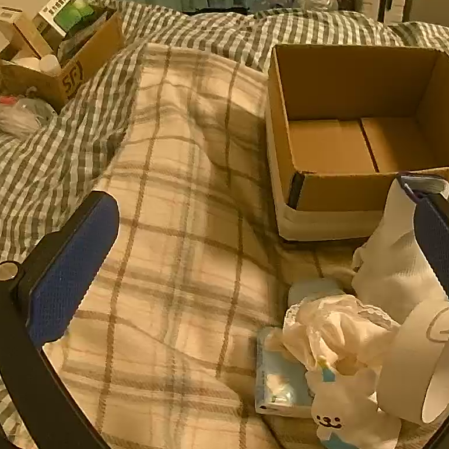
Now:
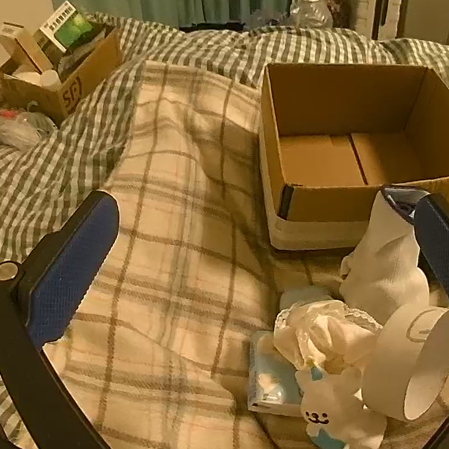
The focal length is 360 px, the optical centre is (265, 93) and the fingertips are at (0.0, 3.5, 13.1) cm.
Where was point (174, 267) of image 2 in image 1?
[176, 259]
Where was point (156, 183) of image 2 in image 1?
[158, 170]
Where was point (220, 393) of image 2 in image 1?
[225, 394]
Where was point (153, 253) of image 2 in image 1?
[155, 245]
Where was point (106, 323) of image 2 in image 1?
[105, 320]
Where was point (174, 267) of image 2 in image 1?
[177, 260]
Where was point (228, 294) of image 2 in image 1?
[234, 287]
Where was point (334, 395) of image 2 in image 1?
[347, 397]
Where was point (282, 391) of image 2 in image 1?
[291, 392]
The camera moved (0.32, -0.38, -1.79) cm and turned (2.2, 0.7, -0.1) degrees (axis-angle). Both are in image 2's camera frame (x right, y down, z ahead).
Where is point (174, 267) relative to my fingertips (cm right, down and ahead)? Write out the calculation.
In image 1: (176, 259)
Lens distortion: too large to triangulate
Estimated depth ≈ 27.8 cm
Right of the camera ≈ -7.9 cm
Down from the camera ≈ 15.1 cm
From the fingertips = (right, down, depth) − fingertips = (-7.9, 15.1, 27.8) − (0.0, 3.5, 13.1) = (-7.9, 11.6, 14.7) cm
Would the fingertips close on that exact spot? no
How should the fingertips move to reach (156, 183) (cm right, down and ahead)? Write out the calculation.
In image 1: (158, 170)
Lens distortion: small
With the camera's turn undone = (158, 170) rotated by (-2.2, -0.7, 0.1) degrees = (152, 185)
Shift in x = 152 − 156 = -4 px, too small to triangulate
Estimated depth ≈ 33.0 cm
Right of the camera ≈ -10.6 cm
Down from the camera ≈ 8.7 cm
From the fingertips = (right, down, depth) − fingertips = (-10.6, 8.7, 33.0) − (0.0, 3.5, 13.1) = (-10.6, 5.2, 19.9) cm
Would the fingertips close on that exact spot? no
